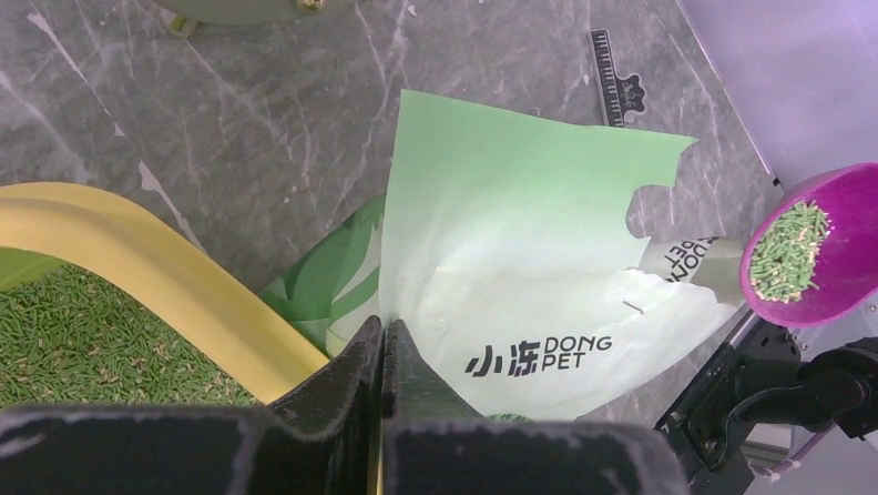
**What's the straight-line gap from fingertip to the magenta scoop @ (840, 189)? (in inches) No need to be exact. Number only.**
9

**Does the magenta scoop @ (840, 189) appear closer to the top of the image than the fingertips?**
yes

